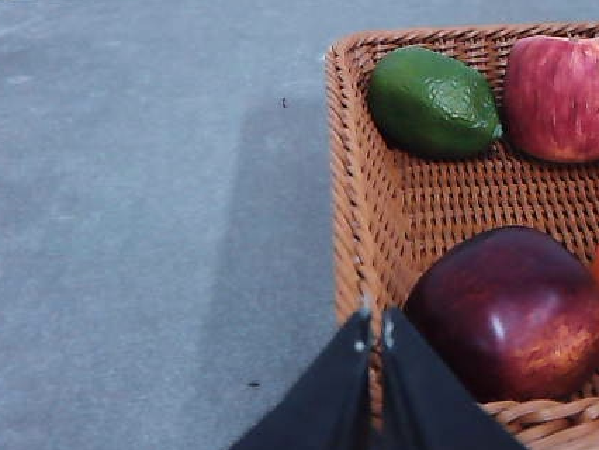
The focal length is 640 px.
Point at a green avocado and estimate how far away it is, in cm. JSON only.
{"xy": [433, 101], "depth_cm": 34.6}
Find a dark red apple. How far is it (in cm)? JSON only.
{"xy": [511, 311], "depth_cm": 19.6}
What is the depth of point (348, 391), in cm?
9.3
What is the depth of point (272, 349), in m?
0.27
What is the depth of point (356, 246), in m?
0.23
